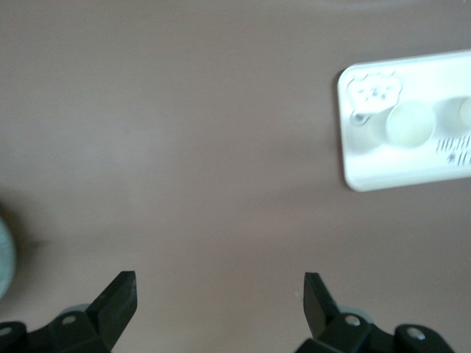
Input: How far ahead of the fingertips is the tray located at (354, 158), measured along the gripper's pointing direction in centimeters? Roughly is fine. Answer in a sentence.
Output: The axial distance from the jaws to the tray located at (354, 158) is 36 cm.
